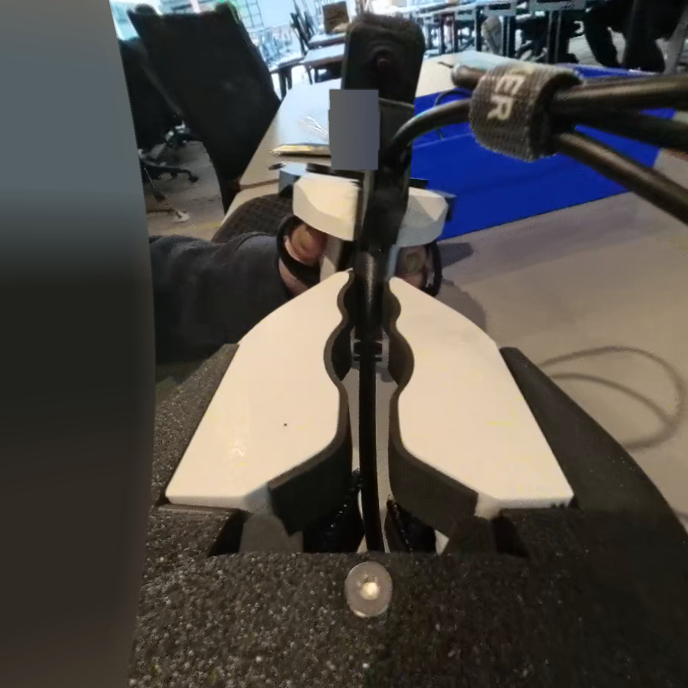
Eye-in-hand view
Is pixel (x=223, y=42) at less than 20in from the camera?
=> No
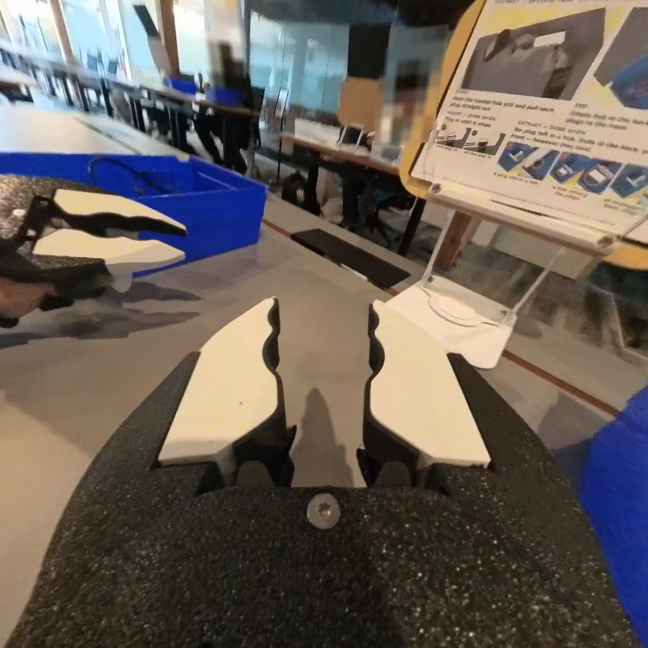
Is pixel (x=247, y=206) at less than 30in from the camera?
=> Yes
